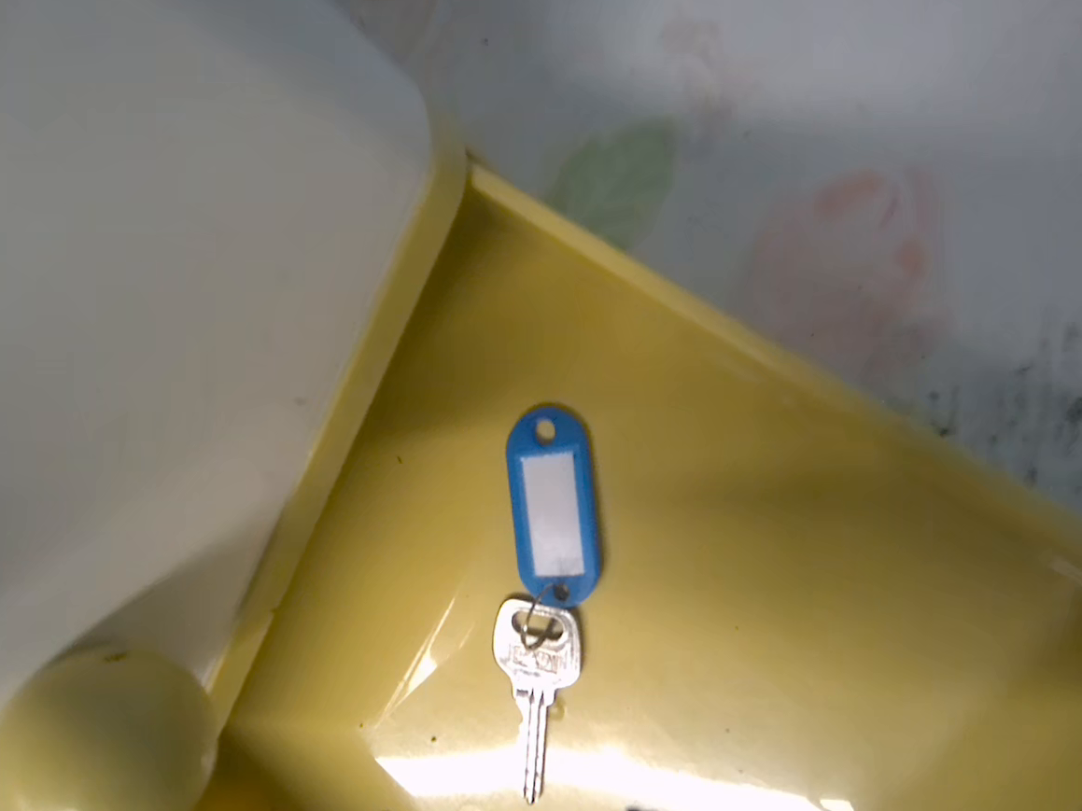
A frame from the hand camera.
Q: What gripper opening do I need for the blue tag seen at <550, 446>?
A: Best guess: 2.2 centimeters.
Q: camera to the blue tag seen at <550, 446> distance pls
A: Approximately 16.7 centimeters.
